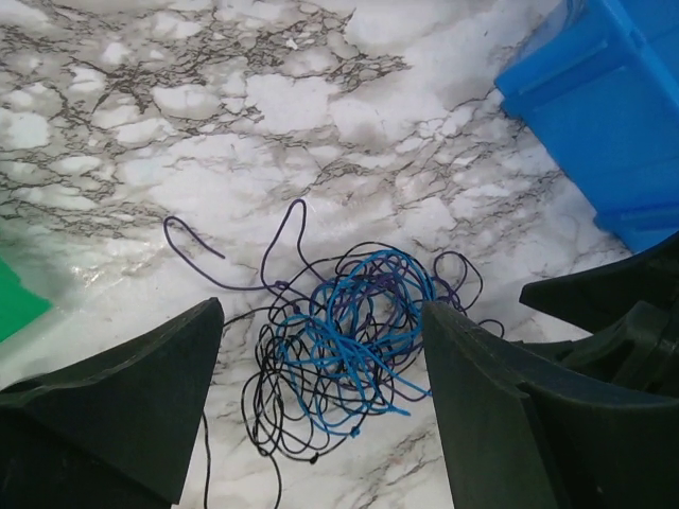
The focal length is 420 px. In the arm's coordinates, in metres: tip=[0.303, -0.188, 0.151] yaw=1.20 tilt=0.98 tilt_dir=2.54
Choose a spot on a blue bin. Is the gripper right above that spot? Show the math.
Blue bin: pixel (592, 82)
Spot straight below the gripper: (268, 301)
Error right in the image ≈ 0.200 m
Error up in the image ≈ 0.143 m
Image right, in the arm's axes = (cos(yaw), sin(yaw)) = (cos(1.20), sin(1.20)) = (0.362, 0.932)
Image up, in the arm's axes = (-sin(yaw), cos(yaw)) = (-0.932, 0.362)
Move = error right × image right + error up × image up = 0.200 × (0.362, 0.932) + 0.143 × (-0.932, 0.362) = (-0.061, 0.238) m
Goal = tip + move = (0.303, -0.188) + (-0.061, 0.238) = (0.242, 0.050) m
Length of the move = √((-0.061)² + 0.238²) = 0.246 m
Lined up (within 0.02 m)? 0.246 ≥ 0.02, so no
